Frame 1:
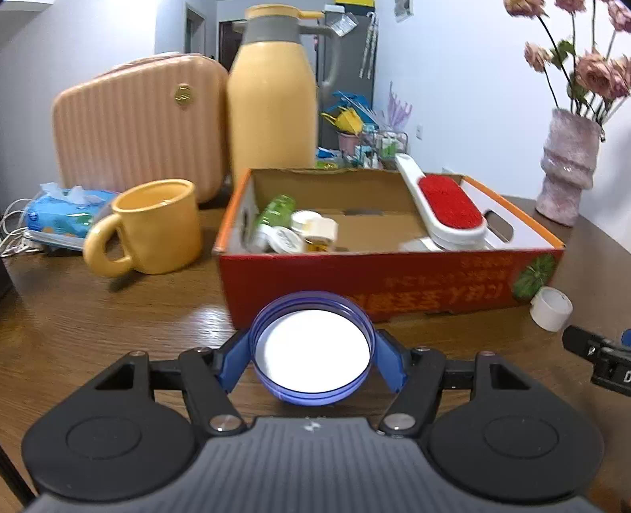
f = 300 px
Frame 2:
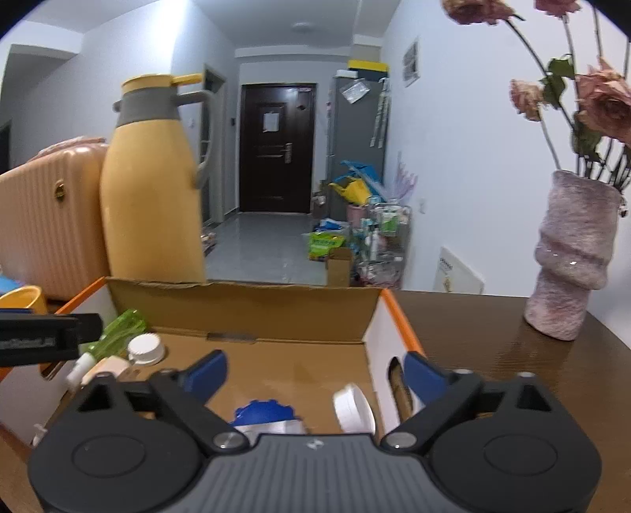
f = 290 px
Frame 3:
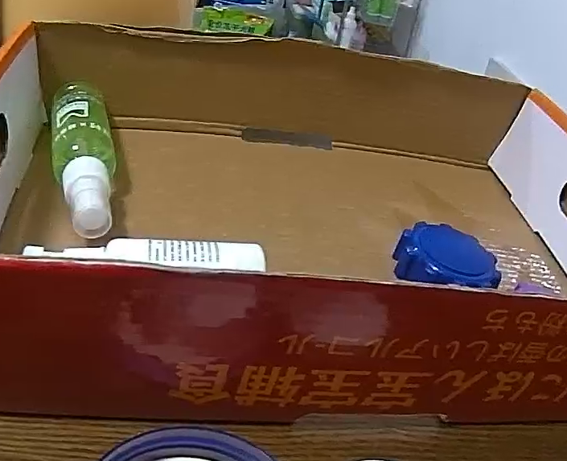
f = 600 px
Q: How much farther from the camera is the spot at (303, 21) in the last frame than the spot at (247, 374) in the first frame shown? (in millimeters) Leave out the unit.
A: 2142
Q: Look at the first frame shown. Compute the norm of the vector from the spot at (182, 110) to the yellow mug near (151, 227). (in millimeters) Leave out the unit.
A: 197
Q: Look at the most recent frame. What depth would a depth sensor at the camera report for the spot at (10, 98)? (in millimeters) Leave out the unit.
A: 275
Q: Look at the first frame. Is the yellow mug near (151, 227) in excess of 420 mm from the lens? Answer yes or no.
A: no
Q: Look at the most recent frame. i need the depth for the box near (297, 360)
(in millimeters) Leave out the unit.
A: 179
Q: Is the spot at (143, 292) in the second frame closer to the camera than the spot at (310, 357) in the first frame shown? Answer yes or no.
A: no
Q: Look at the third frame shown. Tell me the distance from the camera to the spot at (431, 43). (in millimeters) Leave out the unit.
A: 1794
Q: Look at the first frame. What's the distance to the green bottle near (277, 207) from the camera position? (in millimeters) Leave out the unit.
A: 363
